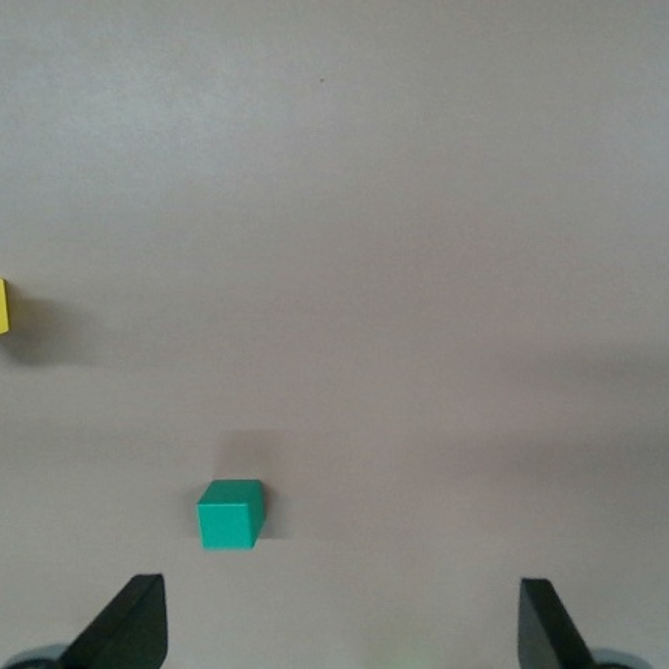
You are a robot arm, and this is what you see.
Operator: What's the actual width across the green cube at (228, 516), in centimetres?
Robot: 6.3 centimetres
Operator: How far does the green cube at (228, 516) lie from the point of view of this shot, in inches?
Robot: 21.6 inches
